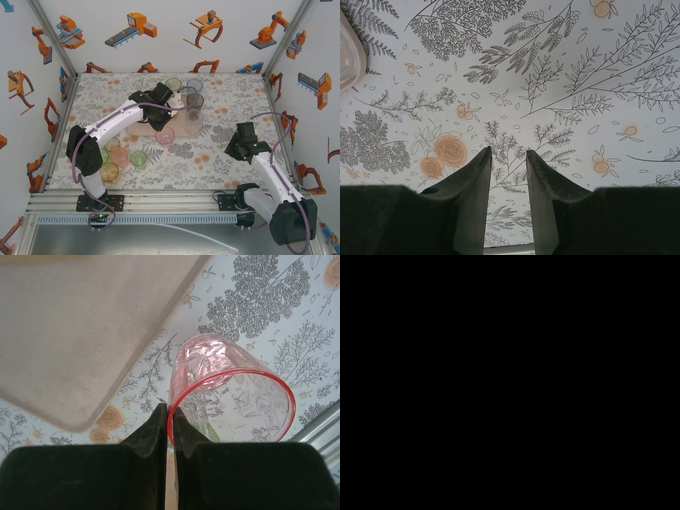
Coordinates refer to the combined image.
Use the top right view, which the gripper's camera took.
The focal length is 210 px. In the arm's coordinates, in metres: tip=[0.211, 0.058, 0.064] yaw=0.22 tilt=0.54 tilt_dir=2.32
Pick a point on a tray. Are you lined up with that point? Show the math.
Tray: at (348, 58)
Going straight down, the gripper lands at: (526, 125)
Error right in the picture ≈ -0.176 m
Error up in the picture ≈ 0.057 m
Picture right, in the arm's axes = (cos(yaw), sin(yaw)) = (cos(0.22), sin(0.22)) = (0.976, 0.218)
Picture up, in the arm's axes = (-sin(yaw), cos(yaw)) = (-0.218, 0.976)
Move = error right × picture right + error up × picture up = -0.176 × (0.976, 0.218) + 0.057 × (-0.218, 0.976) = (-0.184, 0.017) m
Goal = tip + move = (0.211, 0.058) + (-0.184, 0.017) = (0.027, 0.075) m
Distance to move = √((-0.184)² + 0.017²) = 0.185 m
Lined up (within 0.02 m)? 0.185 ≥ 0.02, so no
